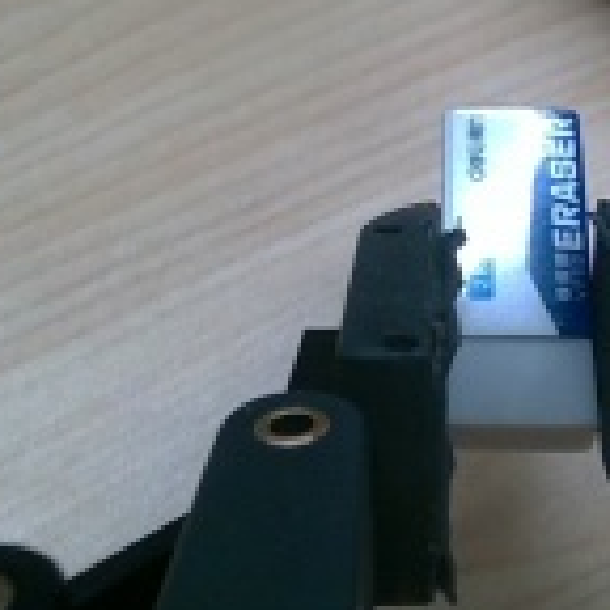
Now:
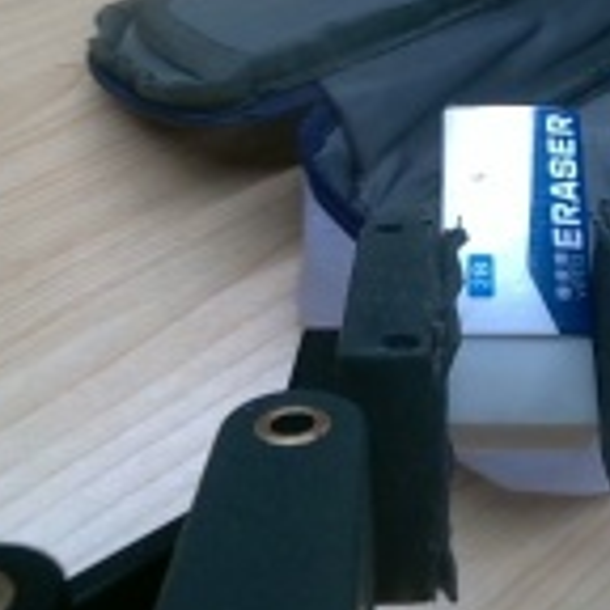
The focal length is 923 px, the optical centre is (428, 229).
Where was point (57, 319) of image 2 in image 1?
out of view
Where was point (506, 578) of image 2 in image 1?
out of view
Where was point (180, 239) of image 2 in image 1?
out of view
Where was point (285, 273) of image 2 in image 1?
out of view
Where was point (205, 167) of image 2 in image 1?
out of view
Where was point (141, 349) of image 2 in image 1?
out of view
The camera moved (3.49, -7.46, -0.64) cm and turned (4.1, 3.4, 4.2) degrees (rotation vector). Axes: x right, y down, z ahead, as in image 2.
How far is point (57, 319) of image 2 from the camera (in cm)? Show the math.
Same point in image 1: out of view, so can't triangulate
Depth ~ 21.4 cm
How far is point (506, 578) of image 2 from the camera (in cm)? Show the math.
Same point in image 1: out of view, so can't triangulate
Depth ~ 18.0 cm
